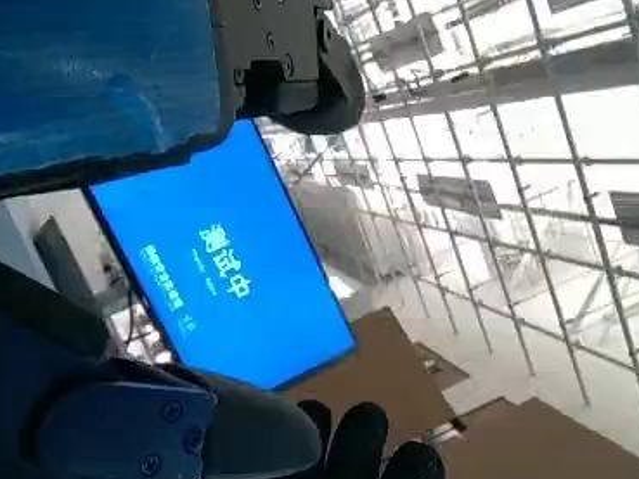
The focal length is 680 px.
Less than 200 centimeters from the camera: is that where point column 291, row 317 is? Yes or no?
yes
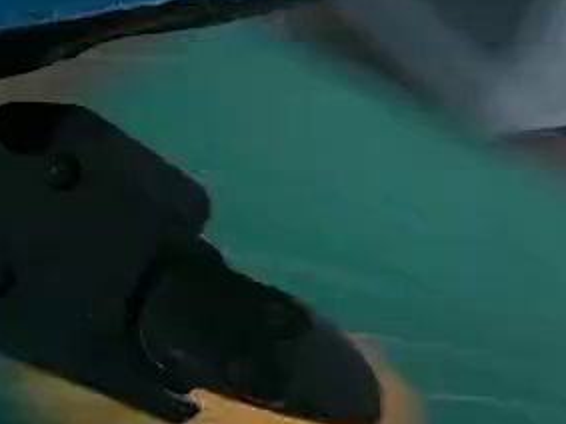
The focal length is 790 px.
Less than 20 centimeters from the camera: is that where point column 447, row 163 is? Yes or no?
no
